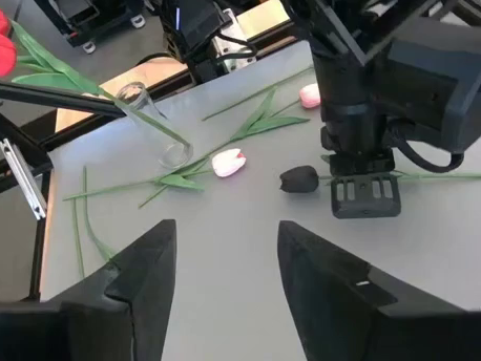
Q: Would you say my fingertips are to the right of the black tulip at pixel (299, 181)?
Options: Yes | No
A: No
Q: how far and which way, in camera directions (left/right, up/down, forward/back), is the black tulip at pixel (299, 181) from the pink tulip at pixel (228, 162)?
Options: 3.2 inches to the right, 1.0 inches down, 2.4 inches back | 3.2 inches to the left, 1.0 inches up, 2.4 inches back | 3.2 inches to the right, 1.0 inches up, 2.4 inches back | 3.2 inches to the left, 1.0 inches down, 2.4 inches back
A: 3.2 inches to the right, 1.0 inches down, 2.4 inches back
